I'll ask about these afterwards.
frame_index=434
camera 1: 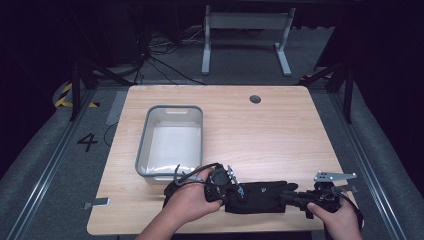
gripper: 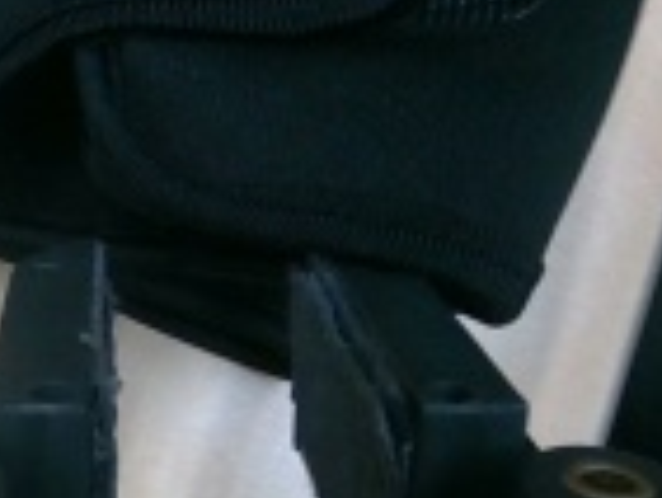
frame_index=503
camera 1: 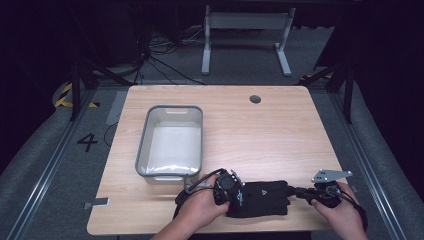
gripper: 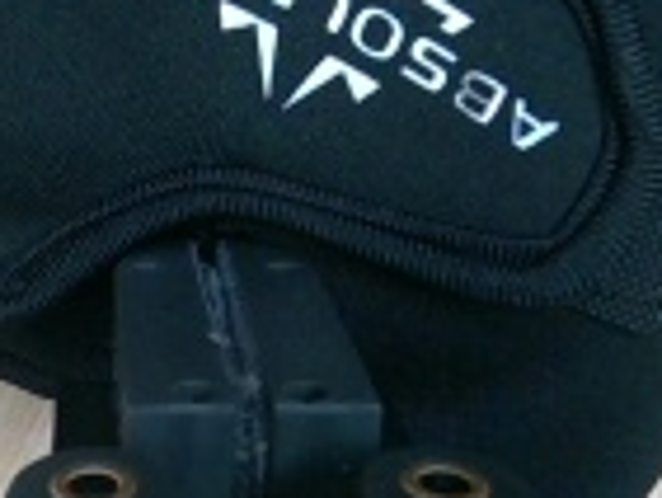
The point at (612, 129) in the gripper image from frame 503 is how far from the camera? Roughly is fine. approximately 11 cm
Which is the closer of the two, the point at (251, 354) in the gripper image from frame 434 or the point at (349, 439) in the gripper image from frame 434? the point at (349, 439) in the gripper image from frame 434
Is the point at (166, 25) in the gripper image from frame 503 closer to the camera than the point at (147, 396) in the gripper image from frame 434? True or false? true
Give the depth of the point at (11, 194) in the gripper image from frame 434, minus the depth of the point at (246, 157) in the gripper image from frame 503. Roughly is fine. 3 cm
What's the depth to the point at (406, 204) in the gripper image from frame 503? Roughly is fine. approximately 10 cm
